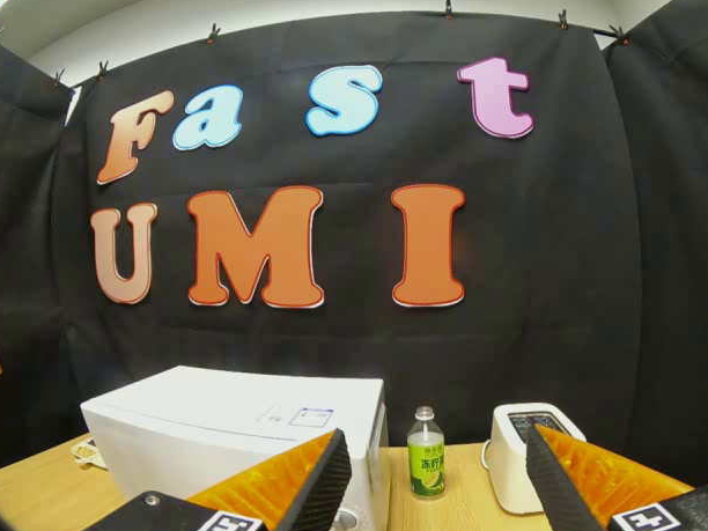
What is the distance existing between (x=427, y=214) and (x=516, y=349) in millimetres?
399

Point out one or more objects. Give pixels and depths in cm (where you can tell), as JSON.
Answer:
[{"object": "small label", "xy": [310, 417], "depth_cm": 42.0}, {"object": "control knob", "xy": [346, 522], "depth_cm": 31.5}, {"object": "square black-and-white marker", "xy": [644, 520]}, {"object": "small upright bottle", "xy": [426, 454], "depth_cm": 47.9}, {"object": "white toaster", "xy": [516, 457], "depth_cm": 39.5}]

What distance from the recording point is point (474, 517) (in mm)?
416

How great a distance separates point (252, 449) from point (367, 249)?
1.812 ft

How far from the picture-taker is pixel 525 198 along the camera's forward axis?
77.1 centimetres

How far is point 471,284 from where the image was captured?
2.527ft

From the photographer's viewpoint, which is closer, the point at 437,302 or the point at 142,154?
the point at 437,302

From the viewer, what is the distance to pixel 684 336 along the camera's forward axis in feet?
1.846

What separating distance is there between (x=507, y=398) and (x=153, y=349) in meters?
0.893

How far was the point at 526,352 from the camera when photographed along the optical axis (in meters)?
0.743

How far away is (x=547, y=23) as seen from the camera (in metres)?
0.819

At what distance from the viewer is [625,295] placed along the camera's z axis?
720 millimetres

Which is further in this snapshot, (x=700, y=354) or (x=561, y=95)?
(x=561, y=95)

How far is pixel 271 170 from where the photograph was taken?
84.3 cm

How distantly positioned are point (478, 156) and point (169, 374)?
821 millimetres

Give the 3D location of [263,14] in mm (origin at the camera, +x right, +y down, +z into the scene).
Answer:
(-374, -958, 971)

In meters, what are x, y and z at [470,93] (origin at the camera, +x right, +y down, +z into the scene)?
(0.271, -0.497, 0.807)

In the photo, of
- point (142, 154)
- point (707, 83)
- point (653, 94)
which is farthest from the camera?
point (142, 154)
